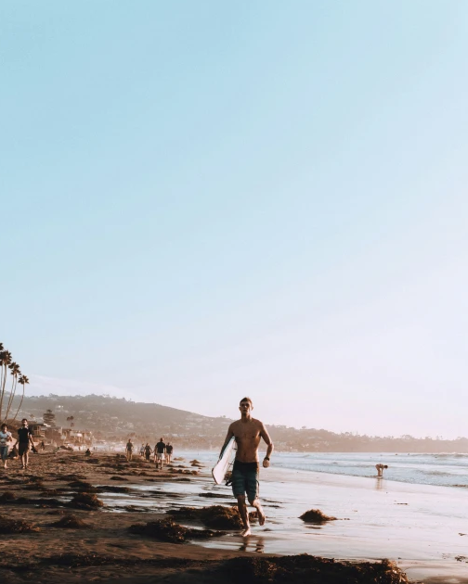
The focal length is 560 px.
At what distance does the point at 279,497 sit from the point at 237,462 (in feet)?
33.2

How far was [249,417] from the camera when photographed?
9.62 meters

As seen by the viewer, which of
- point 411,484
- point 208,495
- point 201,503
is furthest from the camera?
point 411,484

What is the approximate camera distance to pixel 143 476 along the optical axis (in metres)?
25.1

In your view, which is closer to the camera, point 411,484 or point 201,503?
point 201,503

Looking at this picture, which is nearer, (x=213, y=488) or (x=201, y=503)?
(x=201, y=503)

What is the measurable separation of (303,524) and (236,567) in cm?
603

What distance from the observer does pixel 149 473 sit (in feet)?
94.8

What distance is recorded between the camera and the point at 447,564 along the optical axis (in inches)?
295

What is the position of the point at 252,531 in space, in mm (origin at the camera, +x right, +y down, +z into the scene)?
(312, 4133, 9569)

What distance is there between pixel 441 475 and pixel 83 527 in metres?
52.5

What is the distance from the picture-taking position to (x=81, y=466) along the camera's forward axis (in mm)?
30779

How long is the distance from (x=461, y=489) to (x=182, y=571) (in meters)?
31.7

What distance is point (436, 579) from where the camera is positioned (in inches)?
243

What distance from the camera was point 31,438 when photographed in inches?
949

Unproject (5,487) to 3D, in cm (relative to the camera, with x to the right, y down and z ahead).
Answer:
(-620, 531, 1515)

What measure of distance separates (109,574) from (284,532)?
4905 mm

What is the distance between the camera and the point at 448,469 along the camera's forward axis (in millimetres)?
70235

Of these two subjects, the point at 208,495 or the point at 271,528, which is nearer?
the point at 271,528

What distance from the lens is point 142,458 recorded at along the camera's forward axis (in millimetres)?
61048

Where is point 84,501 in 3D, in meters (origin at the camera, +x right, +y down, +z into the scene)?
(-3.11, 4.36, 11.59)

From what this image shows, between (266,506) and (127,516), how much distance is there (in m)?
5.41

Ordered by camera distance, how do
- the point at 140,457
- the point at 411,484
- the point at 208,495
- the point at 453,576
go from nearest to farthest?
the point at 453,576 < the point at 208,495 < the point at 411,484 < the point at 140,457
